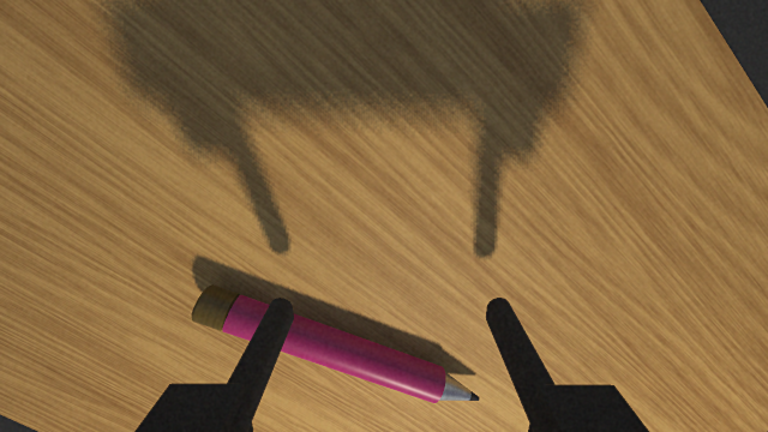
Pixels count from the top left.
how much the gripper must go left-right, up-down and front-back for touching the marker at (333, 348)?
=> 23 mm left / 24 mm down / 5 mm forward.
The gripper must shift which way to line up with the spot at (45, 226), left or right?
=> Left.
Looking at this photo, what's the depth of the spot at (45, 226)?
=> 128 mm.
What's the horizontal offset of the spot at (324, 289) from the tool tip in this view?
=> 27 mm left.
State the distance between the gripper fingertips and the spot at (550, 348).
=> 82 mm.
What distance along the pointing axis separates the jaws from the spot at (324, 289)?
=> 18 mm.
